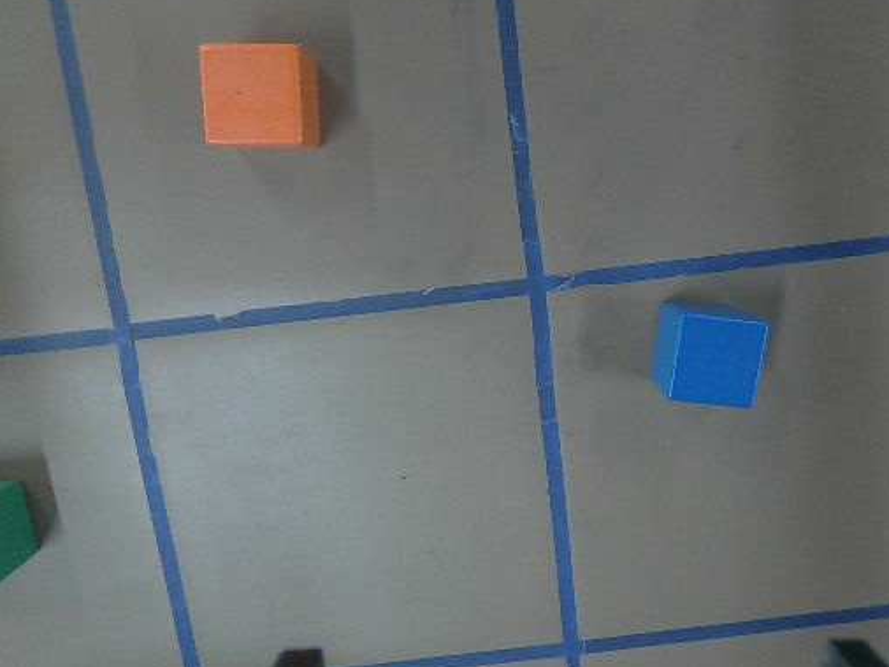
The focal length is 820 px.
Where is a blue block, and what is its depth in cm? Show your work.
Location: (708, 351)
Edges: (655, 347), (761, 363)
Apparent size = √((761 - 655)² + (363 - 347)²) = 107 px
Actual size ≈ 6.1 cm
Distance = focal length × actual size / apparent size = 820 × 6.1 / 107 = 46.7 cm
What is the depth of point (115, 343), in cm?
48.8
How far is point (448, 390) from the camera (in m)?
0.500
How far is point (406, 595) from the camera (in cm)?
52.8
